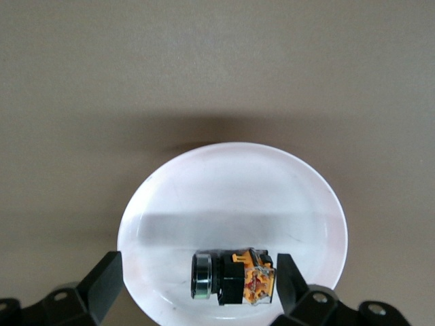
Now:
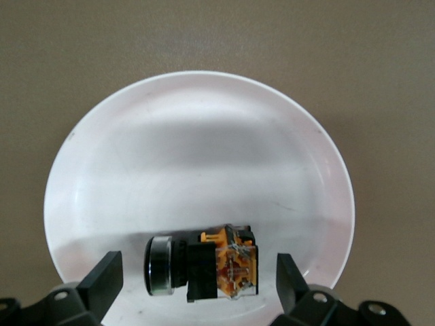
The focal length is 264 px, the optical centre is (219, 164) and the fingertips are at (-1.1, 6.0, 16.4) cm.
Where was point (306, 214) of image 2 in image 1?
[310, 244]
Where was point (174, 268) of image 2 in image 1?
[213, 280]
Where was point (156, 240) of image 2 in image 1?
[199, 256]
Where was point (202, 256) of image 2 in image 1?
[235, 273]
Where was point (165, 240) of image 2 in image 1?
[206, 257]
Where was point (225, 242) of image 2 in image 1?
[251, 263]
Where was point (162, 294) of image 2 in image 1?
[202, 298]
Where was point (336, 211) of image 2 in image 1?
[333, 244]
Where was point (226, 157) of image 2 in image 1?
[255, 199]
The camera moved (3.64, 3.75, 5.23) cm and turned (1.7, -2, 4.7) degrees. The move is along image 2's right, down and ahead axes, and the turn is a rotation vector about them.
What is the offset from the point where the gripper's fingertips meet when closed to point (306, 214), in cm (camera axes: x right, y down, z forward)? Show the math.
In image 1: (310, 244)
Lens distortion: small
With the camera's turn undone = (310, 244) rotated by (-1.7, 2, -4.7) degrees = (328, 245)
Disparity in y = 245 - 214 = 31 px
Pixels from centre = 245 - 164 = 81 px
Depth = (focal length * move down - pixels from centre * move ahead) / disparity = (264 * 3.75 - 81 * 5.23) / 31 = (990 - 423.63) / 31 = 566.37 / 31 = 18.3 cm
Right of the camera = (x - centre x) * depth / focal length = (306 - 219) * 18.3 / 264 = 6.0 cm
Down from the camera = (y - centre y) * depth / focal length = (214 - 164) * 18.3 / 264 = 3.5 cm
Offset = (right, down, depth) - fingertips = (6.0, 3.5, 18.3) - (-1.1, 6.0, 16.4) = (7.1, -2.5, 1.9) cm
Between the fingers? no
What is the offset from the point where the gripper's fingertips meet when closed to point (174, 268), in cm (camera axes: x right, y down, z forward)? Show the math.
In image 1: (213, 280)
Lens distortion: small
With the camera's turn undone = (213, 280) rotated by (-1.7, 2, -4.7) degrees = (232, 289)
Disparity in x = 232 - 174 = 58 px
Pixels from centre = 232 - 219 = 13 px
Depth = (focal length * move right - pixels from centre * move ahead) / disparity = (264 * 3.64 - 13 * 5.23) / 58 = (960.96 - 67.99) / 58 = 892.97 / 58 = 15.4 cm
Right of the camera = (x - centre x) * depth / focal length = (174 - 219) * 15.4 / 264 = -2.6 cm
Down from the camera = (y - centre y) * depth / focal length = (268 - 164) * 15.4 / 264 = 6.1 cm
Offset = (right, down, depth) - fingertips = (-2.6, 6.1, 15.4) - (-1.1, 6.0, 16.4) = (-1.5, 0.1, -1.0) cm
Between the fingers? yes
